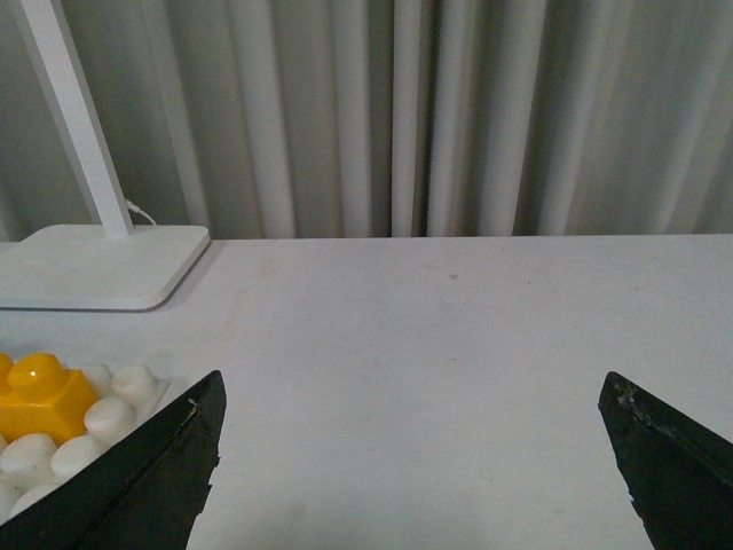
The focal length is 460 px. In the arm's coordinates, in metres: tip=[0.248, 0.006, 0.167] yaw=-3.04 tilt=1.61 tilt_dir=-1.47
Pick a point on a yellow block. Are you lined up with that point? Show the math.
Yellow block: pixel (40, 391)
Spot straight below the gripper: below the image
Gap right in the image ≈ -0.195 m
Gap up in the image ≈ 0.116 m
Image right, in the arm's axes = (cos(yaw), sin(yaw)) = (cos(-3.04), sin(-3.04)) = (-0.995, -0.101)
Image up, in the arm's axes = (-sin(yaw), cos(yaw)) = (0.101, -0.995)
Move = gap right × image right + gap up × image up = -0.195 × (-0.995, -0.101) + 0.116 × (0.101, -0.995) = (0.206, -0.096) m
Goal = tip + move = (0.248, 0.006) + (0.206, -0.096) = (0.454, -0.090) m
Distance to move = √(0.206² + (-0.096)²) = 0.227 m
Lined up (within 0.02 m)? 0.227 ≥ 0.02, so no
